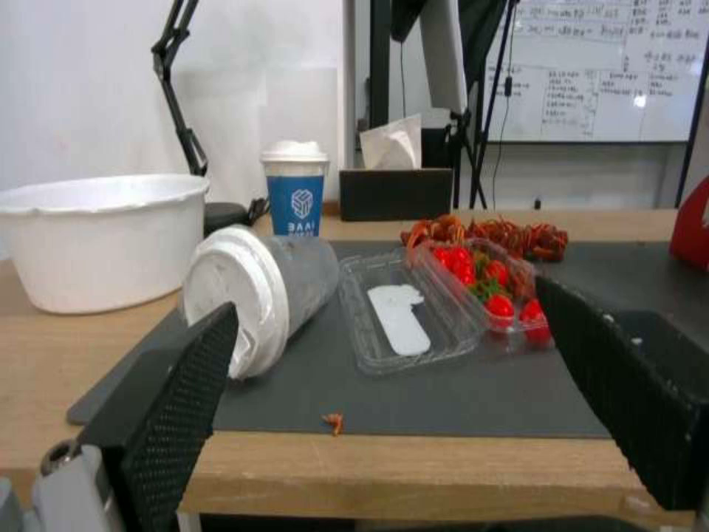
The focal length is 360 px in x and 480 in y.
Question: Next, the distance between the point at x=29, y=365 and the lidded cup @ x=258, y=295. In centimeters, please. Format: JSON
Answer: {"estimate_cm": 23.0}

Question: Check whether the point at x=525, y=35 lies at a greater depth than the point at x=312, y=197. Format: JSON
Answer: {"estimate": true}

Question: What's the camera's distance to the lidded cup @ x=258, y=295? In centimeters, please. Format: JSON
Answer: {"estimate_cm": 25.0}

Question: Checking: how far is the point at x=525, y=35 from the point at x=312, y=197? In centimeters, please. Format: JSON
Answer: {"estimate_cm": 238.8}

Question: Is distance camera to the point at x=524, y=187 smaller than 630 centimeters? Format: JSON
Answer: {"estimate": true}

Question: Taking depth into account, what's the distance between the point at x=513, y=46 and the point at x=351, y=406? In centimeters, please. Format: JSON
Answer: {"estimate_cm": 254.0}

Question: Of the point at x=29, y=365 and the point at x=351, y=406, which lies nearer to the camera? Format: JSON
Answer: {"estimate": "point at x=351, y=406"}

Question: From where the camera is, is the point at x=513, y=46 the more distant one compared to the point at x=441, y=363? Format: JSON
Answer: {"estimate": true}

